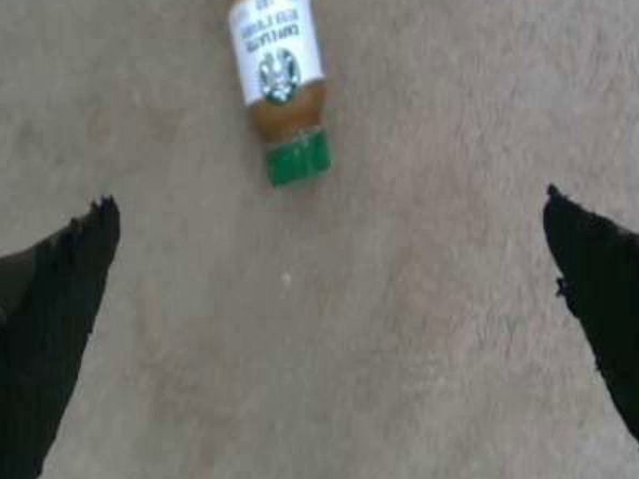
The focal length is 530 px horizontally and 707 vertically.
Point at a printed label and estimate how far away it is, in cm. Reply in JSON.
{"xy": [271, 22], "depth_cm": 30.3}
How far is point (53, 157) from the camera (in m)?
0.32
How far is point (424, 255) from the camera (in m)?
0.37
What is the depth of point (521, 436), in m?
0.38
